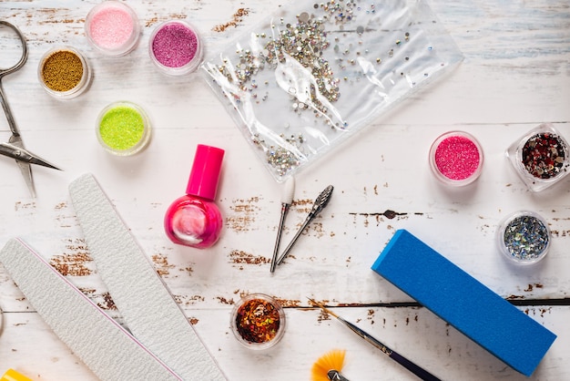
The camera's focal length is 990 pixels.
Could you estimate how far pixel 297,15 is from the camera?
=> 51.1 centimetres
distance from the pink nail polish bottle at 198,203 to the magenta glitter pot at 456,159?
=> 13.2 centimetres
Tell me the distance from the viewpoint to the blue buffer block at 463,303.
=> 48.7 centimetres
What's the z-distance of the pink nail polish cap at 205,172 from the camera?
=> 49.5 centimetres
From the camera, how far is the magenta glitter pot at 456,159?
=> 49.9 centimetres
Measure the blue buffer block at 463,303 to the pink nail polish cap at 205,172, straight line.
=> 14.3 centimetres
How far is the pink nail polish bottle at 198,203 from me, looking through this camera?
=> 49.5 centimetres
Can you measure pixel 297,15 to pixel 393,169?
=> 9.3 centimetres
